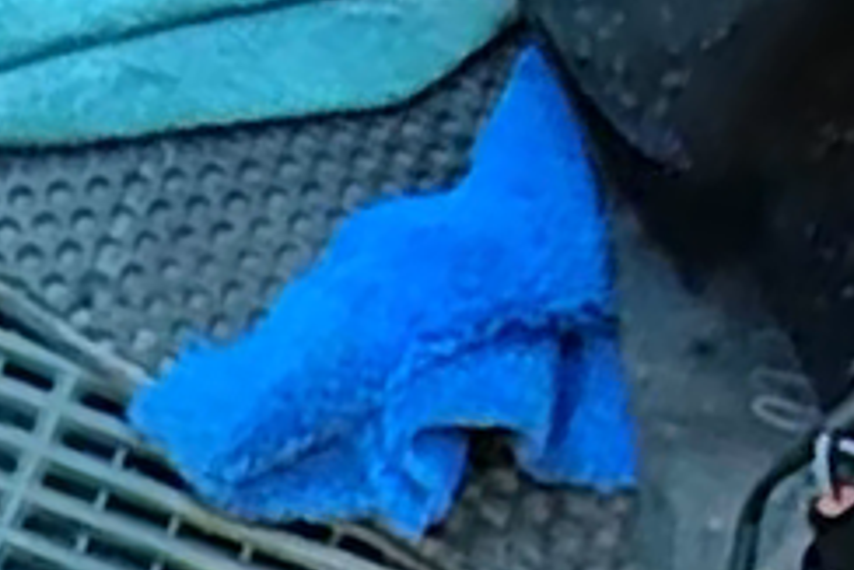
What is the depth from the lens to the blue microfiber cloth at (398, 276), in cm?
56.1
